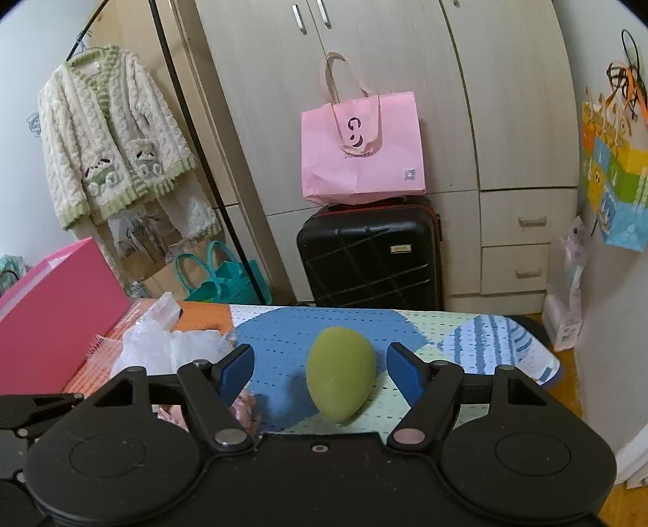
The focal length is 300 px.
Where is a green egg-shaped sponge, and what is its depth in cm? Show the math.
Location: (340, 367)
Edge pixels: (328, 419), (350, 329)
Span in pixels = sqrt((350 - 328)^2 + (419 - 329)^2) = 93 px
Real span ≈ 5.0 cm
Depth = focal length * real span / span in pixels = 300 * 5.0 / 93 = 16.1 cm
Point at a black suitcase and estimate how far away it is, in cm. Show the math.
Location: (372, 255)
Edge pixels: (301, 257), (439, 253)
Span in pixels = sqrt((439 - 301)^2 + (257 - 253)^2) = 138 px
Real span ≈ 35.7 cm
Depth = focal length * real span / span in pixels = 300 * 35.7 / 138 = 77.6 cm
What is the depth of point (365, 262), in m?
0.73
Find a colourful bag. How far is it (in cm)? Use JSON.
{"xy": [228, 284], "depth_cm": 99.7}
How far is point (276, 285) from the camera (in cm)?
126.1
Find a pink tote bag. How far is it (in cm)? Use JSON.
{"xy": [361, 147], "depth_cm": 68.3}
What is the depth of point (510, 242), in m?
0.81
